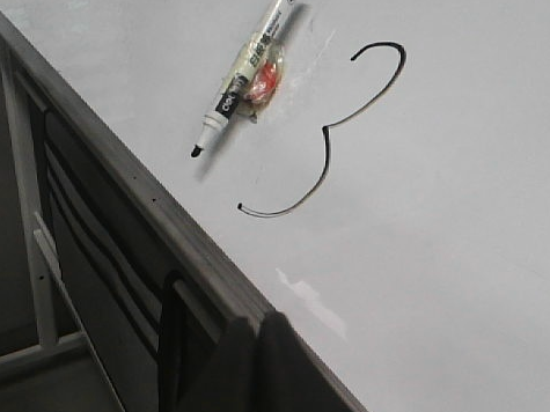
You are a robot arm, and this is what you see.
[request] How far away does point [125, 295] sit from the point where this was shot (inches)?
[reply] 22.9 in
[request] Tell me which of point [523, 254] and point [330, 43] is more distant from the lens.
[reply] point [330, 43]
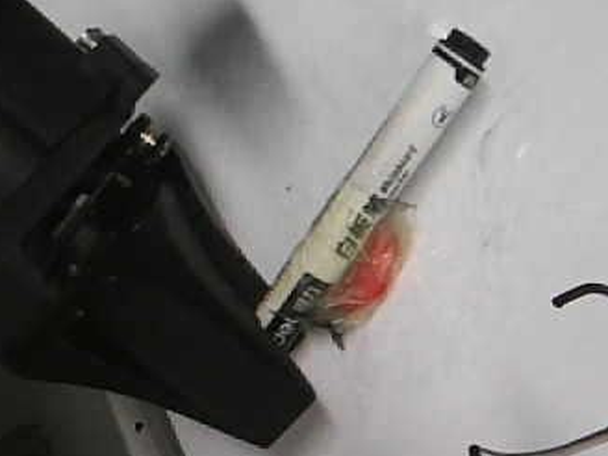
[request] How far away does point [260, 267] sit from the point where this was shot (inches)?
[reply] 12.1 in
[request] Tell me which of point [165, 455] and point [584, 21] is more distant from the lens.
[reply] point [165, 455]
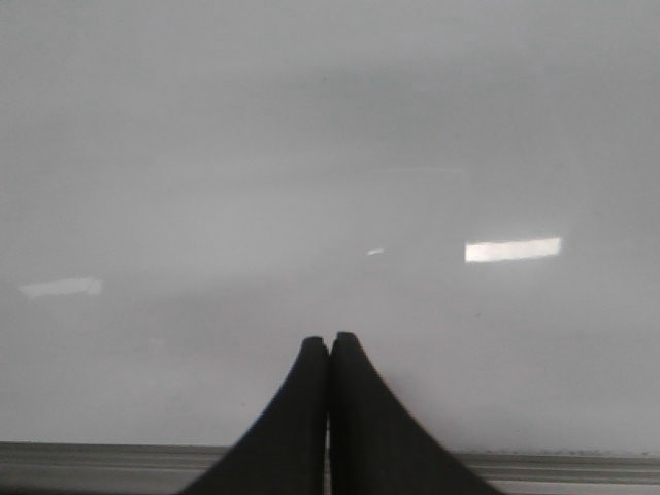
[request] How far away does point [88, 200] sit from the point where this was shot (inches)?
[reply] 7.7 in
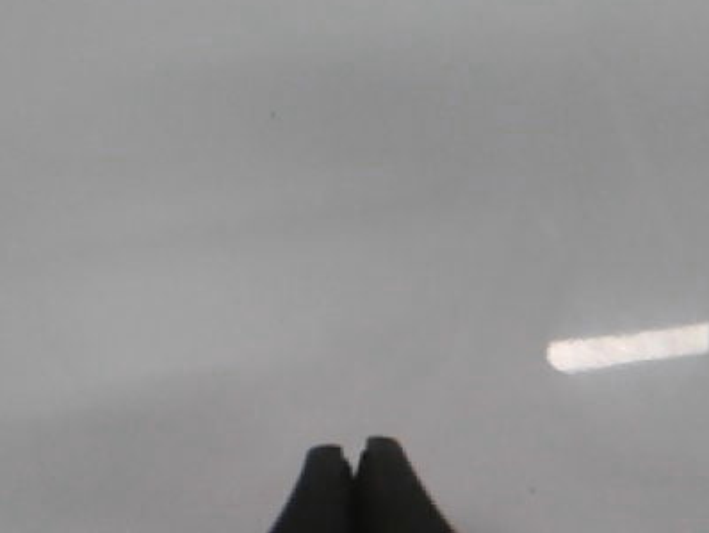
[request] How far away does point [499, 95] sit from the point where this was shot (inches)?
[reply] 7.0 in
